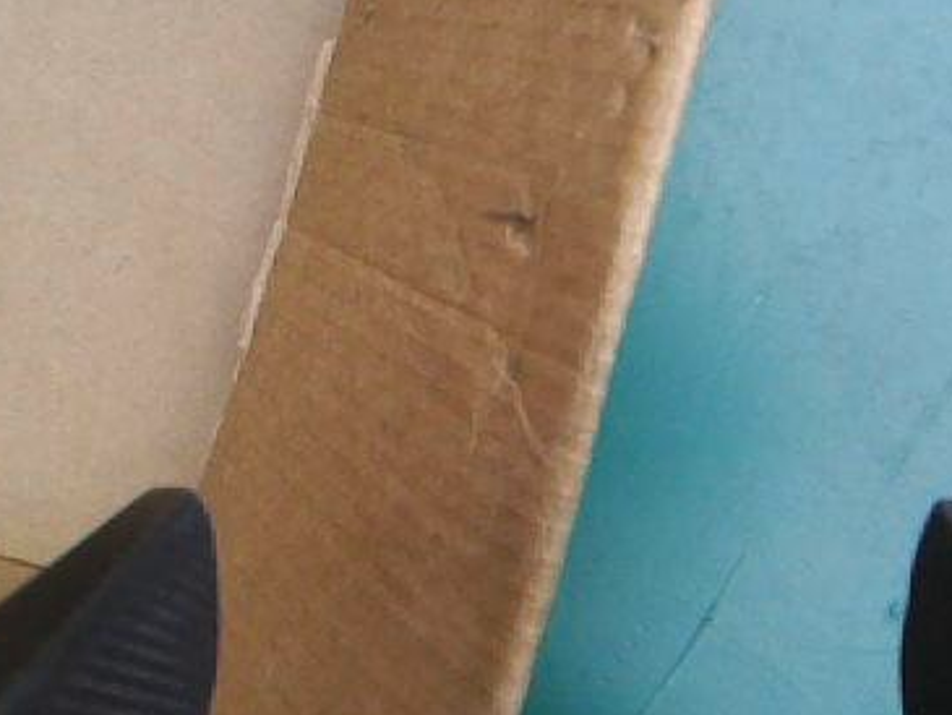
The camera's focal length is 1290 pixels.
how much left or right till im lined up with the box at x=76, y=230 97 millimeters to the left
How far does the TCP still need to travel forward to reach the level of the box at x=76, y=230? ~142 millimeters
